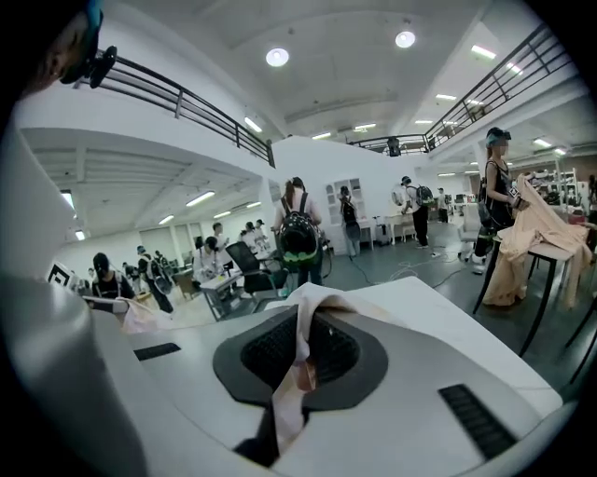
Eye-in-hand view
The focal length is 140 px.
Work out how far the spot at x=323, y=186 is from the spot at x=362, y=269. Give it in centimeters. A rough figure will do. About 237 cm apart.
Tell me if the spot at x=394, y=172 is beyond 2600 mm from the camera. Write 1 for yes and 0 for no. 1
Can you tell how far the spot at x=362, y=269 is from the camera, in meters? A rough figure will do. Depth: 2.39 m.
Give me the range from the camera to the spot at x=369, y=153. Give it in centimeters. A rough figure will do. About 331 cm.
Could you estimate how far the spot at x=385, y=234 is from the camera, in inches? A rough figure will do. Close to 131 in.
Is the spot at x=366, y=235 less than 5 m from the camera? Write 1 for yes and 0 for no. 1
